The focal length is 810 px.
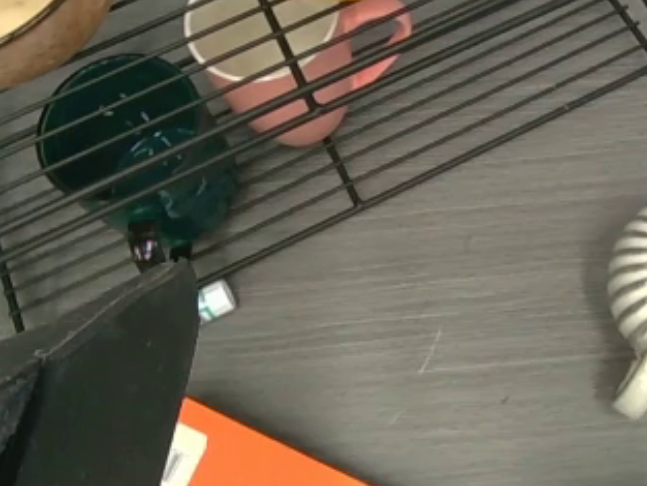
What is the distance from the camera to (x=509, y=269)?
47.8cm

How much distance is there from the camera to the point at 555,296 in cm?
46.8

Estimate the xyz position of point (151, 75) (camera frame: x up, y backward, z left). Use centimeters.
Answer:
(9.3, -45.8, 9.3)

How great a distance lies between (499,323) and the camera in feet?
1.541

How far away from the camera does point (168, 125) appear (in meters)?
0.469

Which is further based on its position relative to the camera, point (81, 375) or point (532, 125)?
point (532, 125)

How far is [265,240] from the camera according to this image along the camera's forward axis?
0.509 m

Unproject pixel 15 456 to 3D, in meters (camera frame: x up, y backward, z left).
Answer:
(-0.023, -0.094, 0.033)

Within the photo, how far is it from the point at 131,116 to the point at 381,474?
0.244 metres

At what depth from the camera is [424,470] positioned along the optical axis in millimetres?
453

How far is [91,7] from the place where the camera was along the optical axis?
14.03 inches

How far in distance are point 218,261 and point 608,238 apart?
23.8 cm

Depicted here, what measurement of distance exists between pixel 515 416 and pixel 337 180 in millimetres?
179

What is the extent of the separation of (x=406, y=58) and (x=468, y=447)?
249 mm

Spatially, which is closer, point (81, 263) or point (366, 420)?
point (366, 420)

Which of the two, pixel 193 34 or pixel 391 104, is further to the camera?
pixel 391 104

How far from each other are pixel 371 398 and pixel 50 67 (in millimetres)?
244

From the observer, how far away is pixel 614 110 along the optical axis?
0.495 m

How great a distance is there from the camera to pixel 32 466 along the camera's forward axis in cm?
9.8

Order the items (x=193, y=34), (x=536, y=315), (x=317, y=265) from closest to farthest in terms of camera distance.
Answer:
(x=193, y=34) < (x=536, y=315) < (x=317, y=265)

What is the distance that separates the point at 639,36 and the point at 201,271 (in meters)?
0.315

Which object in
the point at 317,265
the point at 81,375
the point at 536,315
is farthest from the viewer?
the point at 317,265

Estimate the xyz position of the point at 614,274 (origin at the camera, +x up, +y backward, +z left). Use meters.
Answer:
(-0.017, -0.414, -0.154)
